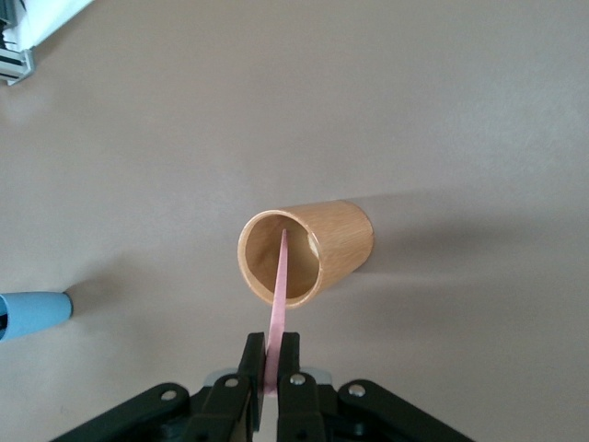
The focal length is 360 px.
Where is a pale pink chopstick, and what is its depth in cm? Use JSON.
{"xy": [279, 284], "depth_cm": 22.5}
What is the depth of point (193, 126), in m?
0.475
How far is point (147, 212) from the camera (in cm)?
53.9
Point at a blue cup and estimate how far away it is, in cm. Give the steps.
Pixel: (38, 314)
Edges: (36, 292), (36, 331)
Size in the image = 331 - 292 = 39 px
Real size: about 6.9 cm
Depth = focal length * real size / size in the image = 360 * 6.9 / 39 = 63.7 cm
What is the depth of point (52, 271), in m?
0.690
